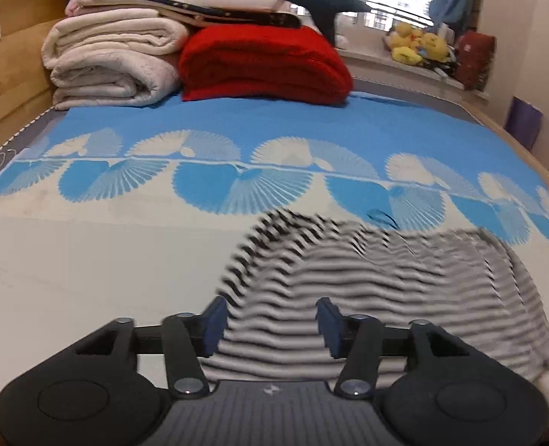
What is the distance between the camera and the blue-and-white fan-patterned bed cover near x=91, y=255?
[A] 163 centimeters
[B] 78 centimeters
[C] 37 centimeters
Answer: C
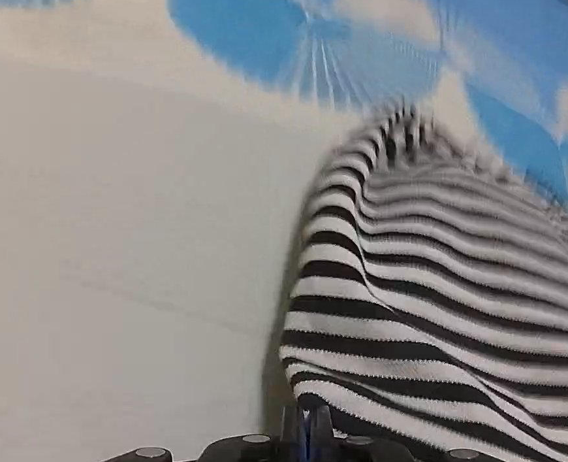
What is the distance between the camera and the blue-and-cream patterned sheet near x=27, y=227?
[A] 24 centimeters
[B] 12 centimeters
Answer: A
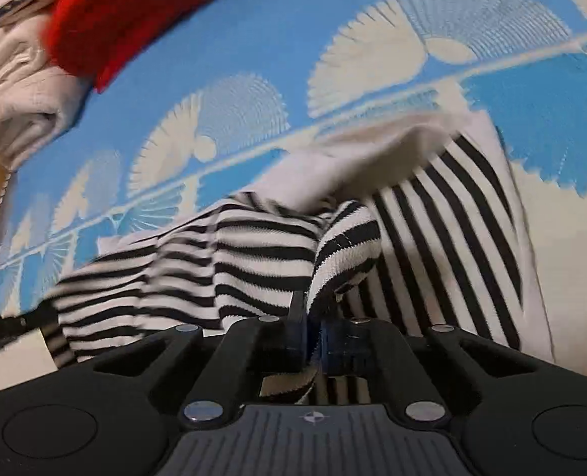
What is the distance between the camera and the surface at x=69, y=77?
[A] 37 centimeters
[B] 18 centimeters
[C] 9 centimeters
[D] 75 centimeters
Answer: D
